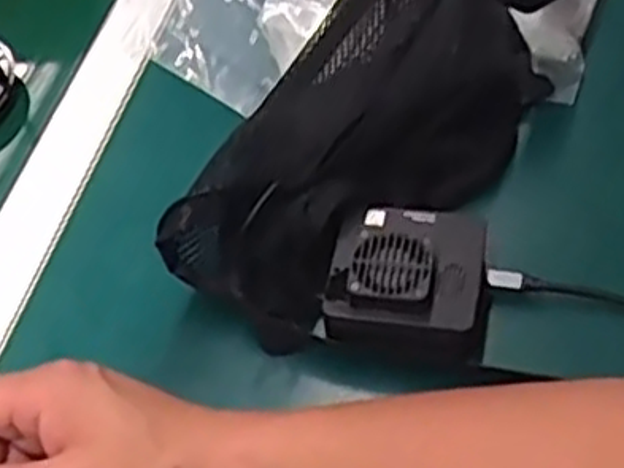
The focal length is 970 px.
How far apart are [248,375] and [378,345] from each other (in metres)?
0.076

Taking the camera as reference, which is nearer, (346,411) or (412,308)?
(346,411)

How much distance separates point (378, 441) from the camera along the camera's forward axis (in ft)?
1.278

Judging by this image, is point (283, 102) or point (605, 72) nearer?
point (283, 102)

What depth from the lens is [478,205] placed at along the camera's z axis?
0.547m

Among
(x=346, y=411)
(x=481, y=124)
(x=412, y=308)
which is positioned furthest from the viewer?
(x=481, y=124)

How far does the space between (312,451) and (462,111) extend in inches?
8.87

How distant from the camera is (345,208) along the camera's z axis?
492 millimetres

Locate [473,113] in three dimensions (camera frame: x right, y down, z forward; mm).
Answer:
(90, -67, 537)

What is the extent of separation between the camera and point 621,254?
0.519 m

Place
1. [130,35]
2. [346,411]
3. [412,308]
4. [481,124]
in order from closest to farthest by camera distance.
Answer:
[346,411] < [412,308] < [481,124] < [130,35]

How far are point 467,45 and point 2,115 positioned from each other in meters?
0.299

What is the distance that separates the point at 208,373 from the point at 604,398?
0.209m

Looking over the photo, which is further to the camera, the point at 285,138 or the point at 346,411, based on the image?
the point at 285,138

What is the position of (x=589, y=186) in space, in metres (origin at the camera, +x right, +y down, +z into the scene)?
(0.155, -0.027, 0.536)

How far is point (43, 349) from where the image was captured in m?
0.527

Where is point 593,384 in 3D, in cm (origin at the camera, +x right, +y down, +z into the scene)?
(11.9, 6.4, 40.7)

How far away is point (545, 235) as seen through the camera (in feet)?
1.793

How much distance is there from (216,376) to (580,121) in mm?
251

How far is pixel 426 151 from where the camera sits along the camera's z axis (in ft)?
1.718

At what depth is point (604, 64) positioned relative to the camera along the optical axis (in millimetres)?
552

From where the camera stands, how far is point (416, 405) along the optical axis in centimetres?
40.6

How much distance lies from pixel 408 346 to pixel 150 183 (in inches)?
7.82
